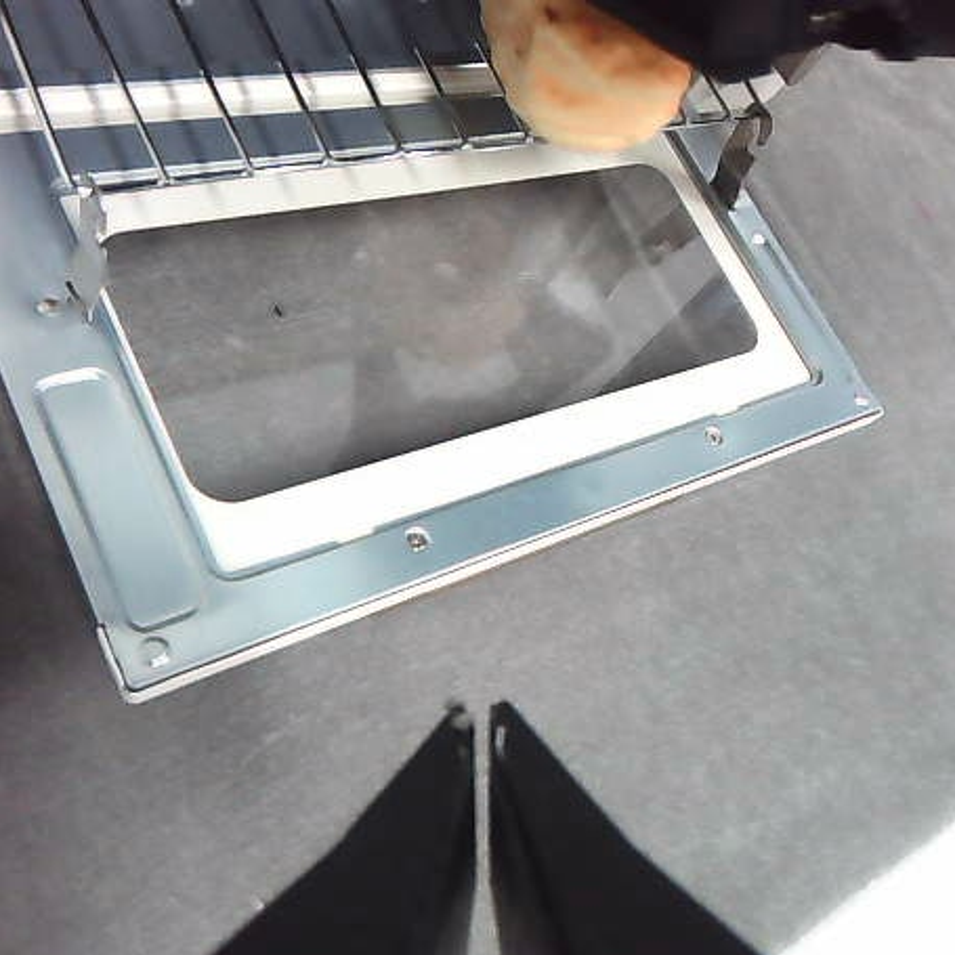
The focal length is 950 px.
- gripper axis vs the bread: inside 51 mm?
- no
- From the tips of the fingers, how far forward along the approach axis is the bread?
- 187 mm
